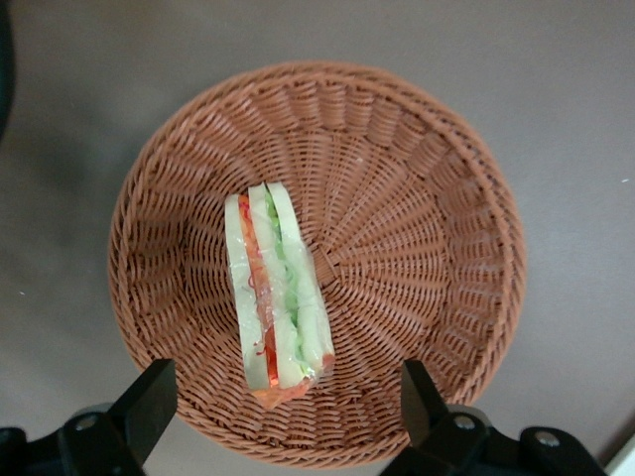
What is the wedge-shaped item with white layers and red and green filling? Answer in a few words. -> A wrapped sandwich
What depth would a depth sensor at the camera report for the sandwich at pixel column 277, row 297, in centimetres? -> 23.2
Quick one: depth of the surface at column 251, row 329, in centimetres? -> 22.3
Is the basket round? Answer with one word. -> Yes
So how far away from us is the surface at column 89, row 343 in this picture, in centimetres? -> 34.3
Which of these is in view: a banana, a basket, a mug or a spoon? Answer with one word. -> Basket
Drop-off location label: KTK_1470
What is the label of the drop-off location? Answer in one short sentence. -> The drop-off location label is KTK_1470.
